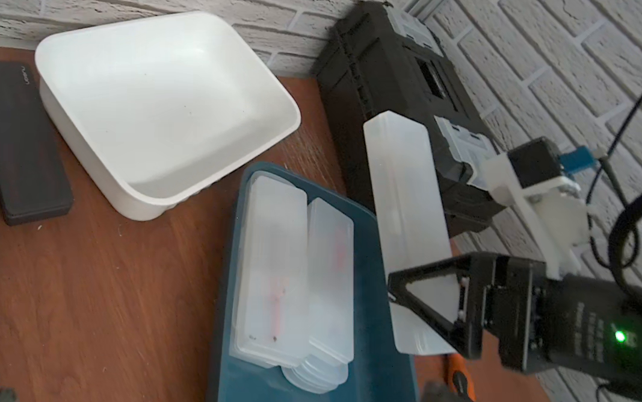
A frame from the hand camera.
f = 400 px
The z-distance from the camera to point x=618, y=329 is 11.4 inches.
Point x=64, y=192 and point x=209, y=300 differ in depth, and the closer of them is point x=64, y=192.
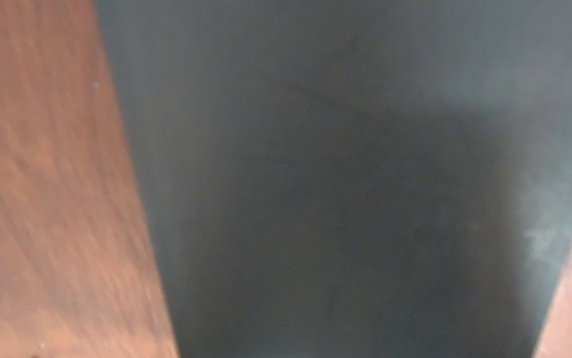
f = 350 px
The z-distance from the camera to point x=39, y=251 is 4.0 inches.
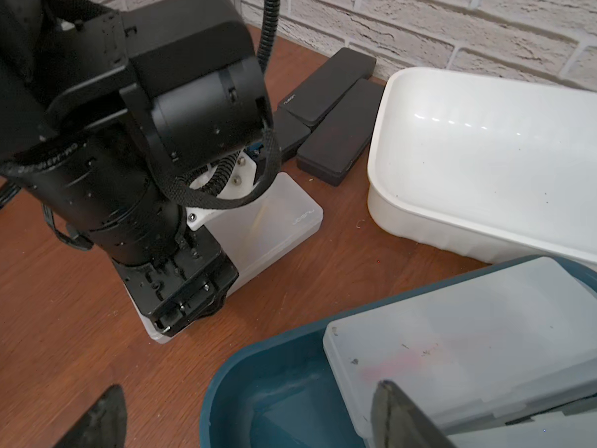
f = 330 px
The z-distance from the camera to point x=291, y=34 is 26.8 inches.
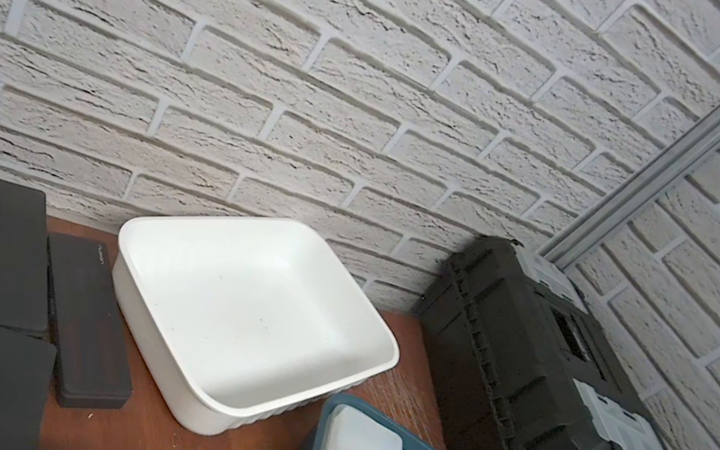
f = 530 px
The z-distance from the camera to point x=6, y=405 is 14.1 inches.
